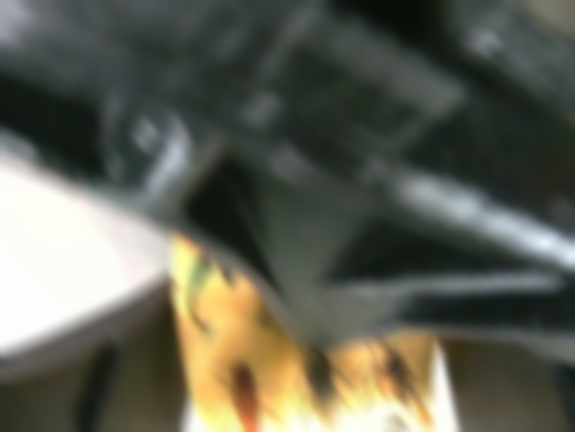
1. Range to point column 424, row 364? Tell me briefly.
116 millimeters.
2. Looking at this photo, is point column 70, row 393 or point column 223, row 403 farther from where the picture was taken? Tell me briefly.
Point column 223, row 403, it's more distant.
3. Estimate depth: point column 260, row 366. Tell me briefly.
114 millimeters.
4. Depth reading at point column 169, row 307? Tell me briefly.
Point column 169, row 307 sits about 111 millimeters away.
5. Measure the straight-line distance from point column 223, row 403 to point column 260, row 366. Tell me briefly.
Straight line: 13 millimeters.
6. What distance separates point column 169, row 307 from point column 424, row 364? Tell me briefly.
Estimated: 62 millimeters.
